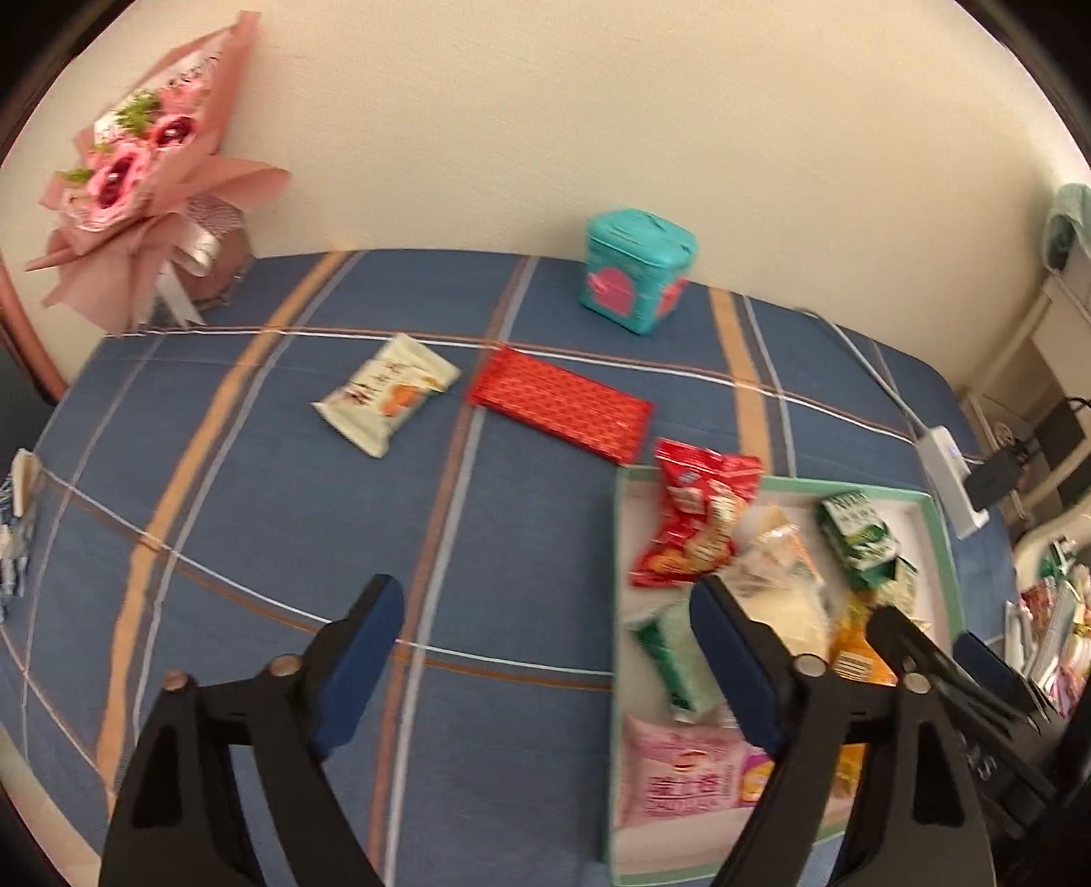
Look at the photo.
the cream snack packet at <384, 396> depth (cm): 26.7
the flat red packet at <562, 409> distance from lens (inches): 11.0
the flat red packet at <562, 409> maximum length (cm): 12.3
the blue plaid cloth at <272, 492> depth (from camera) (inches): 9.6
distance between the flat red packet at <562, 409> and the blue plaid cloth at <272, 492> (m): 0.209
